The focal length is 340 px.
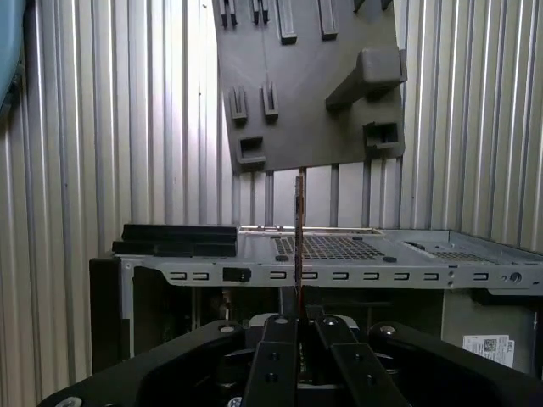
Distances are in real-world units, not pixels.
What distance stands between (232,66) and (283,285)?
0.259m

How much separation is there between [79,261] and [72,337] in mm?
94

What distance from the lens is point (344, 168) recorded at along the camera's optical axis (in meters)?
0.398

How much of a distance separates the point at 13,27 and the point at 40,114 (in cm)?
8.7

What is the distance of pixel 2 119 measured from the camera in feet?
1.206

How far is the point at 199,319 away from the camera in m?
0.371

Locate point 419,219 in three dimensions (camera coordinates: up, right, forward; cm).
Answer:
(-1.5, 18.0, 40.8)

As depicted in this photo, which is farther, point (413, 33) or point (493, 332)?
point (413, 33)

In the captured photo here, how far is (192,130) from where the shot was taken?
1.263 ft

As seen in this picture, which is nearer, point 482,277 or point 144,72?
point 482,277

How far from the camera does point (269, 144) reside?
38.6cm

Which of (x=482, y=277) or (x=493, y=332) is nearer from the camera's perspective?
(x=482, y=277)

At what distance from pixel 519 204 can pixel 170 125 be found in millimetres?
434

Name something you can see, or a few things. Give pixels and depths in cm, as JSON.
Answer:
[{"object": "holder tray", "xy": [305, 110], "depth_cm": 38.4}]

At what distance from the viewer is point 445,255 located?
1.057 ft

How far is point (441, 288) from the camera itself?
0.794ft

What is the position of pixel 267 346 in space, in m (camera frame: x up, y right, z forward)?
(-0.040, -0.001, 0.096)

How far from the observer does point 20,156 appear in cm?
37.8
